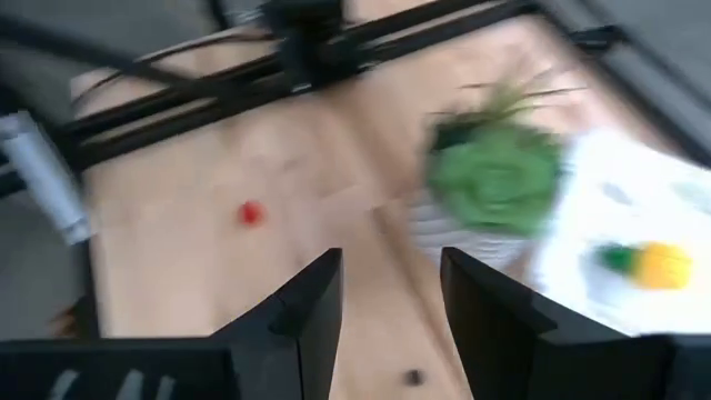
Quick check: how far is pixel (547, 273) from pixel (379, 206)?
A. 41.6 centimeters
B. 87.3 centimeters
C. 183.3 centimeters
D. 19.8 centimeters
D

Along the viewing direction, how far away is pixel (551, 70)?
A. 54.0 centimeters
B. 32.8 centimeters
A

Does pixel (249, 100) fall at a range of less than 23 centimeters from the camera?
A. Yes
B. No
B

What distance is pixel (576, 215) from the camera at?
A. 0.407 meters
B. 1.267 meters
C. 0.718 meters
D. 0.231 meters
A

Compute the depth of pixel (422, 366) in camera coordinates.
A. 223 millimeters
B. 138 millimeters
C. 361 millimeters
C

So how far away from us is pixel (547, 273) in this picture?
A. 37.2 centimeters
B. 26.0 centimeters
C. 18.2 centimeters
A

